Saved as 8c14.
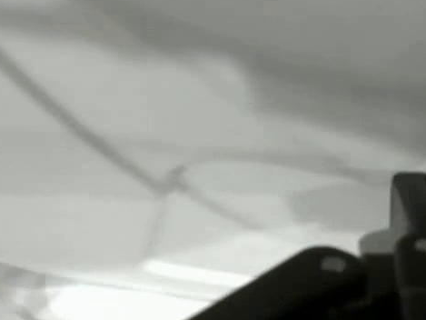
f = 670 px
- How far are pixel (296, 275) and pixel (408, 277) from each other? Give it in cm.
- 1.9 centimeters
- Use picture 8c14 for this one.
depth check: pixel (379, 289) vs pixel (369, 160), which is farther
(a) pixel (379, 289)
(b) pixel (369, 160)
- (b)
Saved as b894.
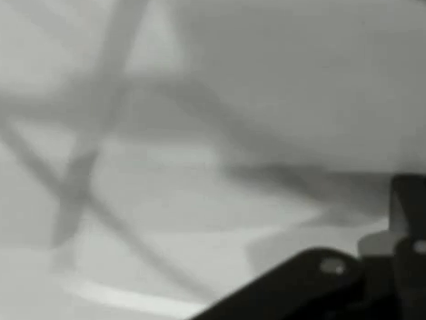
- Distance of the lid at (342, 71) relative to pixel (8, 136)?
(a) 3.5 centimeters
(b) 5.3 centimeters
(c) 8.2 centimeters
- (c)
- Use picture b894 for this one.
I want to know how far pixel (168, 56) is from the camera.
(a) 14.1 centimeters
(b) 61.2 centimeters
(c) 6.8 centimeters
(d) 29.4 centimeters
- (a)
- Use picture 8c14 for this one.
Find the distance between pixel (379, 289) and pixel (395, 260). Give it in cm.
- 0.6 centimeters
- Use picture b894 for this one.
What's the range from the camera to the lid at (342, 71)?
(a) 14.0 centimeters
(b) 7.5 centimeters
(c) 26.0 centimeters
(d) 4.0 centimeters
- (a)
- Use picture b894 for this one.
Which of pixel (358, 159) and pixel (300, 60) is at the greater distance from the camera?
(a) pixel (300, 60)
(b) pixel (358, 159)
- (b)
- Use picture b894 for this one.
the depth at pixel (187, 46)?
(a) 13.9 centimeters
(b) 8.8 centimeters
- (a)
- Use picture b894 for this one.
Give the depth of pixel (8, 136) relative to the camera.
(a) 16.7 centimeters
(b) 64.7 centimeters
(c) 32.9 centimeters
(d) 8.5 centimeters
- (a)
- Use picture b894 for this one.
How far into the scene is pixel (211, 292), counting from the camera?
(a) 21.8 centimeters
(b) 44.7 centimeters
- (a)
